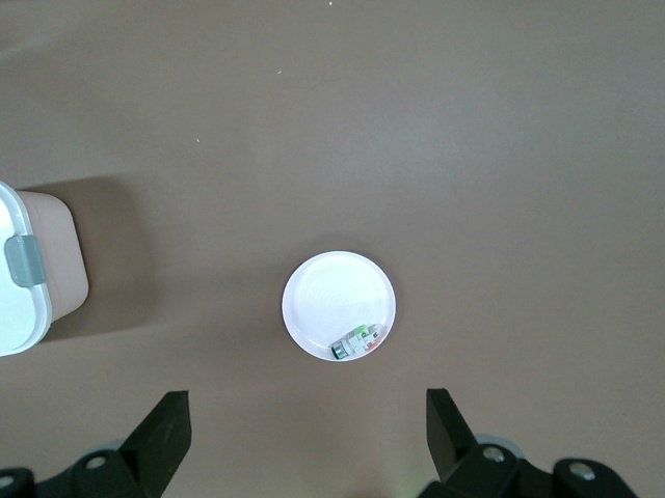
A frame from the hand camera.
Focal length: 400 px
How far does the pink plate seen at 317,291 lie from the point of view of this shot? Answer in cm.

66.3

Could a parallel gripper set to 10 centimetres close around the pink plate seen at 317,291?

no

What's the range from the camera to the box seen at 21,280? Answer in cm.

50.7

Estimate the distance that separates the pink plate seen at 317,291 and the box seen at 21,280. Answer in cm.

40.3

